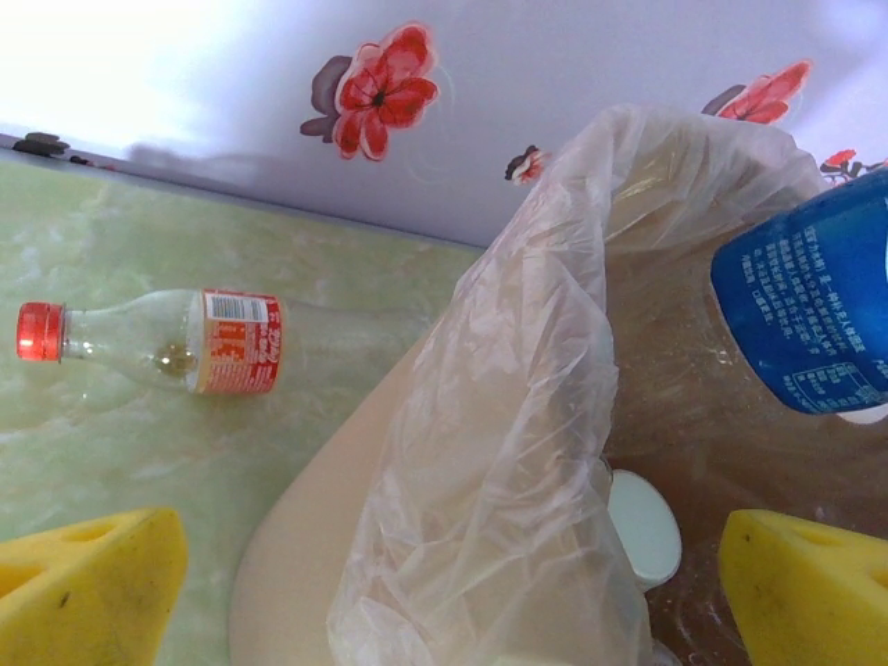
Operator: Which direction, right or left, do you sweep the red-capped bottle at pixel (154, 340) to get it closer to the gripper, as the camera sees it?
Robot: Right.
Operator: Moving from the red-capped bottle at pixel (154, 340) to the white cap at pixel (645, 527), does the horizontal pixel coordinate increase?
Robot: Yes.
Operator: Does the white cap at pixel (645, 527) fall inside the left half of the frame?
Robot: No.
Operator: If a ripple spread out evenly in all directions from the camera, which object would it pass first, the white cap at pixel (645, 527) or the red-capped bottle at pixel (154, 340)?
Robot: The white cap.
